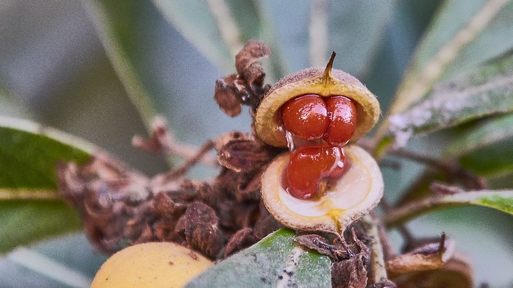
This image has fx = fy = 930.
Prompt: Depth estimate for the open seed pod seen at [318, 88], please. (in meters)
Response: The depth of the open seed pod seen at [318, 88] is 0.081 m.

Prompt: How far apart are the open seed pod seen at [318, 88] and the red seed seen at [309, 170] in real space, point to point in meters?
Response: The distance from the open seed pod seen at [318, 88] to the red seed seen at [309, 170] is 0.008 m.

